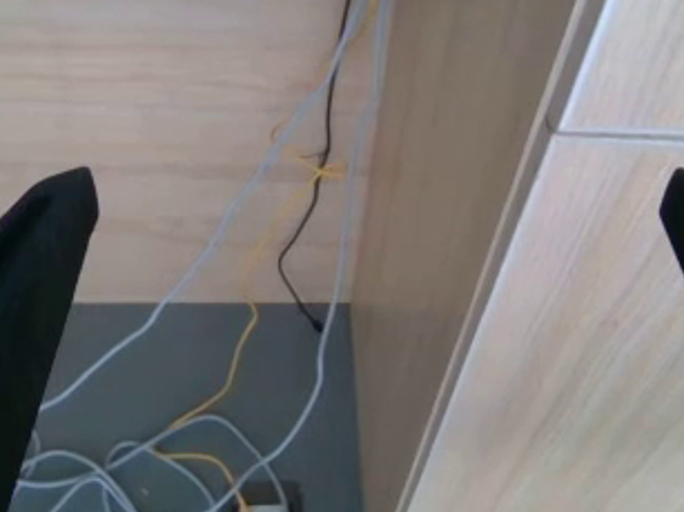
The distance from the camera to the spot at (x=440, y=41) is 63 centimetres.
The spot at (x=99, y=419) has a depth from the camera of 114 centimetres.
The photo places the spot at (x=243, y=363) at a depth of 121 centimetres.
